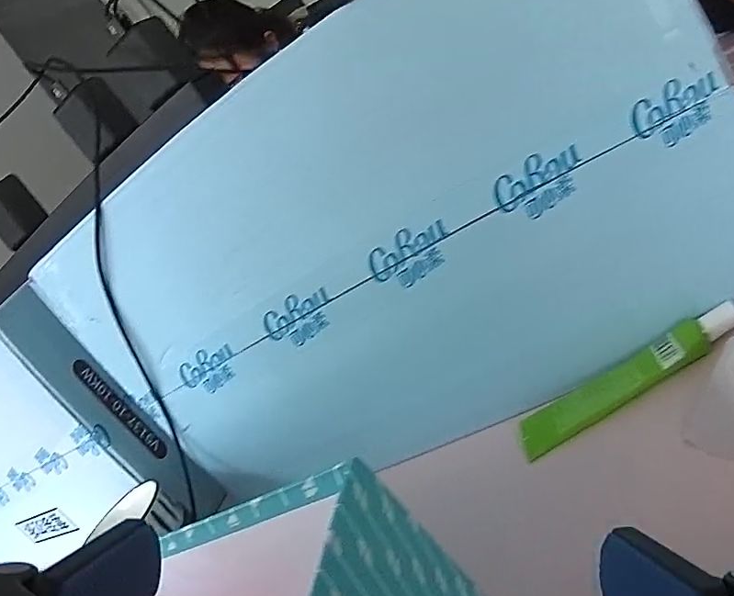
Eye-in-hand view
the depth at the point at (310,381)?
0.454 m

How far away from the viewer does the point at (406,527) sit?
0.294 m

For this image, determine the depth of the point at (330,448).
0.482 m

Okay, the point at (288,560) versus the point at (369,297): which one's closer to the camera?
the point at (288,560)

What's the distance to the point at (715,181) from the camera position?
0.332 m

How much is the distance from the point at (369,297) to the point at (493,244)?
0.082 m

